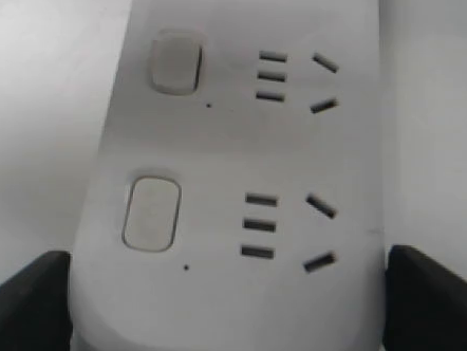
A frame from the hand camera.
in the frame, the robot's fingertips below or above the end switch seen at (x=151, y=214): Below.
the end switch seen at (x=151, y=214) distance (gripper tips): 1in.
